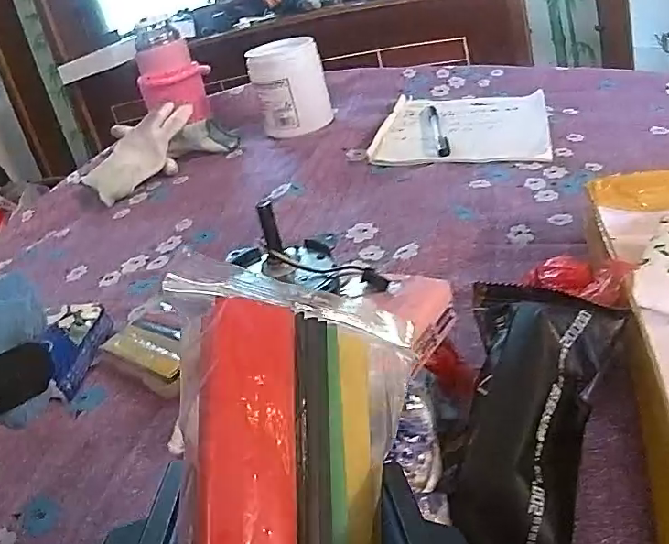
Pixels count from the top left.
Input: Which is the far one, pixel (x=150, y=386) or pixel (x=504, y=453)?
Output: pixel (x=150, y=386)
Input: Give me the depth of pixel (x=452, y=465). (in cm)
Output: about 19.6 centimetres
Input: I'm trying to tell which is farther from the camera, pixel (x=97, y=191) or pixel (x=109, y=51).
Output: pixel (x=109, y=51)
